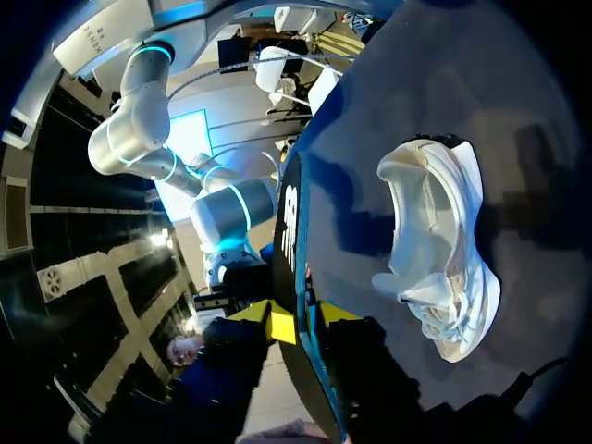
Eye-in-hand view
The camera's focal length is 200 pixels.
Any idea how far the shoe at (444, 250) is from pixel (314, 240)?
A) 0.853m B) 0.604m
B) 0.604m
I'm wondering how far pixel (148, 334) is from pixel (446, 302).
A) 2.380m B) 3.633m C) 5.544m D) 1.560m
C) 5.544m
Give me the range from the camera to the shoe at (444, 250).
A) 0.371m B) 0.189m
B) 0.189m
depth check: pixel (457, 200) beyond pixel (389, 73)?
A) No B) Yes
A) No
which one is more distant pixel (234, 103) or pixel (148, 334)
A) pixel (234, 103) B) pixel (148, 334)
B) pixel (148, 334)
Determine whether pixel (446, 302) is positioned farther from the camera than pixel (167, 370).
A) No B) Yes
A) No
Less than 1m from the camera: is that where pixel (314, 240) is?
A) Yes B) No
A) Yes
